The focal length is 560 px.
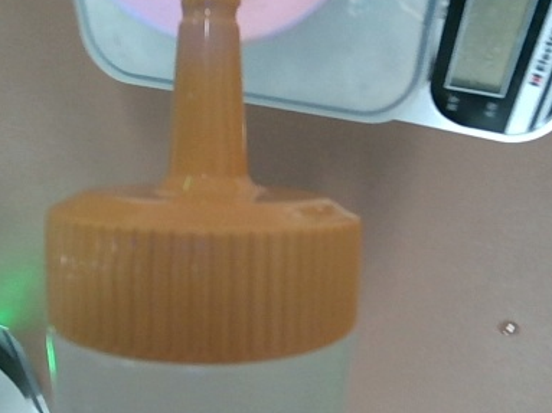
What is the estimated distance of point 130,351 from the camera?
0.070 metres

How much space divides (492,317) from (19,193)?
1.034 feet

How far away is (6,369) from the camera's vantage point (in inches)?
22.18

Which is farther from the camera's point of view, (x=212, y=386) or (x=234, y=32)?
(x=234, y=32)

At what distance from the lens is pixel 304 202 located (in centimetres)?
28.3

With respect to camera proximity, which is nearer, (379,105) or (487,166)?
(379,105)

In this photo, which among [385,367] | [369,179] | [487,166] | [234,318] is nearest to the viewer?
[234,318]

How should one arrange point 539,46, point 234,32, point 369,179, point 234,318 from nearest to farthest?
point 234,318, point 234,32, point 539,46, point 369,179

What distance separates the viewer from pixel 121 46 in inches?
9.50

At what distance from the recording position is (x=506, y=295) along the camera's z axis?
0.960 ft

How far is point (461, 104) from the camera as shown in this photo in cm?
22.2

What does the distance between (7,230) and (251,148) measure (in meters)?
0.231

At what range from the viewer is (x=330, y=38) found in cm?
21.0

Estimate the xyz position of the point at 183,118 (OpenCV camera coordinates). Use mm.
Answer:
(-22, -20, 132)

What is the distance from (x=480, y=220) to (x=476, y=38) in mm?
98

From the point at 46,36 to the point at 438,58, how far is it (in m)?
0.204

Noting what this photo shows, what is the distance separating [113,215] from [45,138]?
30.2cm

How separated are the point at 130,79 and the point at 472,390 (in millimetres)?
269

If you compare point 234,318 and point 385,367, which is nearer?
point 234,318

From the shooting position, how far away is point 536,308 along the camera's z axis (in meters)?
0.291

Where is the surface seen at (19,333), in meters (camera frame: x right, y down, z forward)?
(-0.241, 0.119, 0.505)

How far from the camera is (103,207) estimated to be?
74 millimetres

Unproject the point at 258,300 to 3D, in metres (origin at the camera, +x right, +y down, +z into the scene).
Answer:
(-0.002, 0.012, 0.071)
